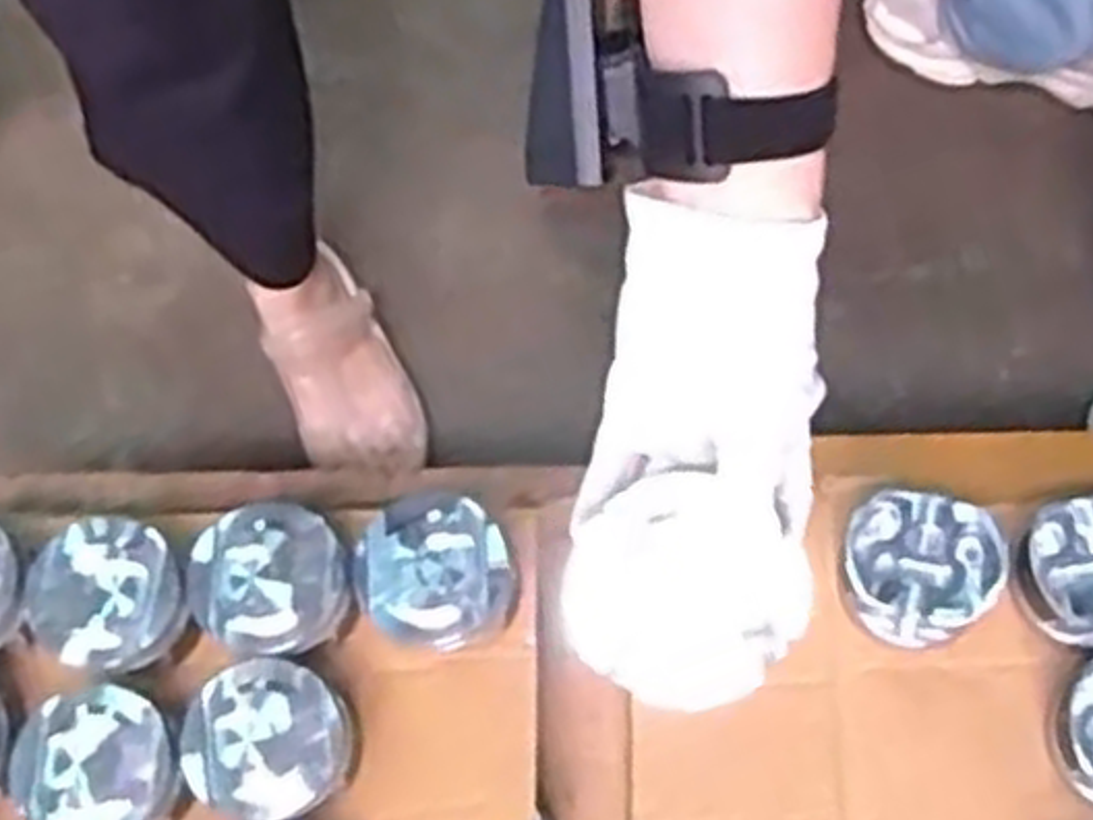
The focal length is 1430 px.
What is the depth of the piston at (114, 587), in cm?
81.4
